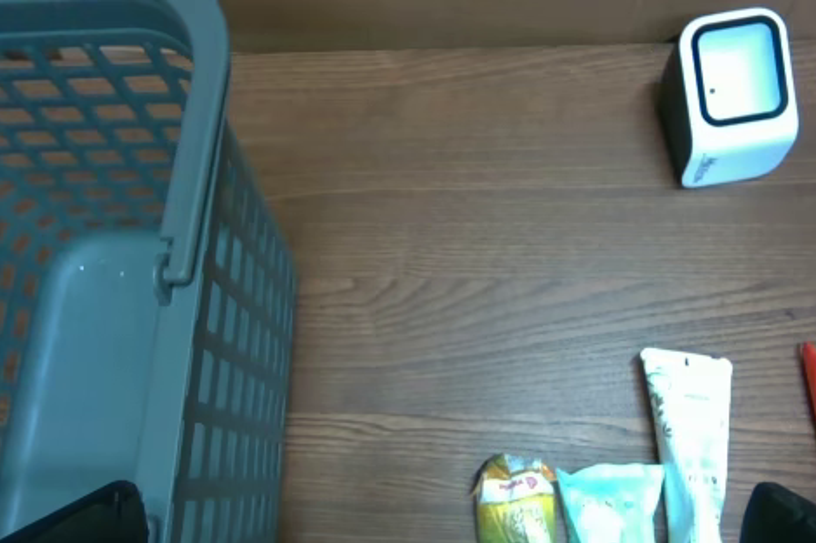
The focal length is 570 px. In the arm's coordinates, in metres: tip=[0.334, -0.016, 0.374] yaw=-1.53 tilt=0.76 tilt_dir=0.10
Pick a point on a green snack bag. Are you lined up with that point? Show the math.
Green snack bag: at (514, 489)
Where the gripper would land, going straight down: (455, 496)
Error right in the image ≈ 0.044 m
Error up in the image ≈ 0.006 m
Image right, in the arm's axes = (cos(yaw), sin(yaw)) = (cos(-1.53), sin(-1.53)) = (0.041, -0.999)
Image up, in the arm's axes = (-sin(yaw), cos(yaw)) = (0.999, 0.041)
Move = error right × image right + error up × image up = 0.044 × (0.041, -0.999) + 0.006 × (0.999, 0.041) = (0.008, -0.044) m
New position = tip + move = (0.334, -0.016) + (0.008, -0.044) = (0.342, -0.060) m
Distance to move = √(0.008² + (-0.044)²) = 0.045 m
Lined up (within 0.02 m)? 0.045 ≥ 0.02, so no
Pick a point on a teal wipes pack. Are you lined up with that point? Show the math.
Teal wipes pack: at (611, 493)
Where the gripper would land, going straight down: (455, 496)
Error right in the image ≈ 0.119 m
Error up in the image ≈ 0.004 m
Image right, in the arm's axes = (cos(yaw), sin(yaw)) = (cos(-1.53), sin(-1.53)) = (0.041, -0.999)
Image up, in the arm's axes = (-sin(yaw), cos(yaw)) = (0.999, 0.041)
Move = error right × image right + error up × image up = 0.119 × (0.041, -0.999) + 0.004 × (0.999, 0.041) = (0.009, -0.119) m
New position = tip + move = (0.334, -0.016) + (0.009, -0.119) = (0.343, -0.135) m
Distance to move = √(0.009² + (-0.119)²) = 0.119 m
Lined up (within 0.02 m)? 0.119 ≥ 0.02, so no
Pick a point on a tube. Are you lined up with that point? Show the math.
Tube: at (688, 376)
Where the gripper would land, going straight down: (455, 496)
Error right in the image ≈ 0.187 m
Error up in the image ≈ 0.094 m
Image right, in the arm's axes = (cos(yaw), sin(yaw)) = (cos(-1.53), sin(-1.53)) = (0.041, -0.999)
Image up, in the arm's axes = (-sin(yaw), cos(yaw)) = (0.999, 0.041)
Move = error right × image right + error up × image up = 0.187 × (0.041, -0.999) + 0.094 × (0.999, 0.041) = (0.102, -0.183) m
New position = tip + move = (0.334, -0.016) + (0.102, -0.183) = (0.436, -0.199) m
Distance to move = √(0.102² + (-0.183)²) = 0.210 m
Lined up (within 0.02 m)? 0.210 ≥ 0.02, so no
